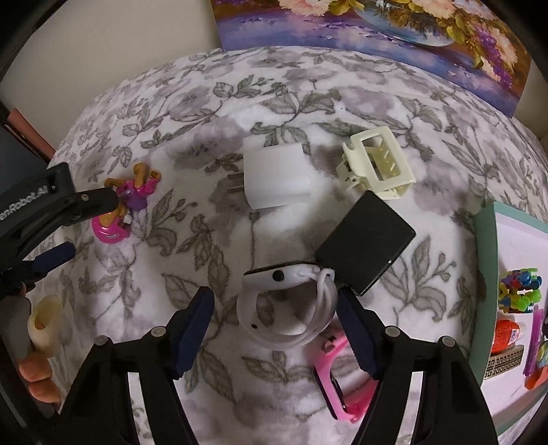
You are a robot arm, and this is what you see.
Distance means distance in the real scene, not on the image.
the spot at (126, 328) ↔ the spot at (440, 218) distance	277 millimetres
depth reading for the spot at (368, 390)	101 millimetres
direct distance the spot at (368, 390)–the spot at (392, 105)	252 millimetres
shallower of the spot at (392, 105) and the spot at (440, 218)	the spot at (440, 218)
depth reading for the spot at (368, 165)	128 millimetres
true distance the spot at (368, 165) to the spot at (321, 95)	97 millimetres
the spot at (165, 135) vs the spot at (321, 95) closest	the spot at (321, 95)
